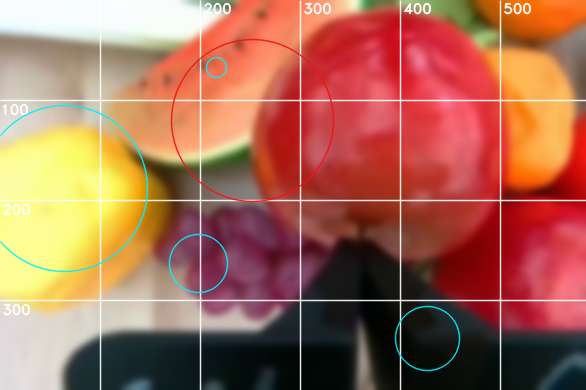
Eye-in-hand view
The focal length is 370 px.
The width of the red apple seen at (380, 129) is 69 millimetres.
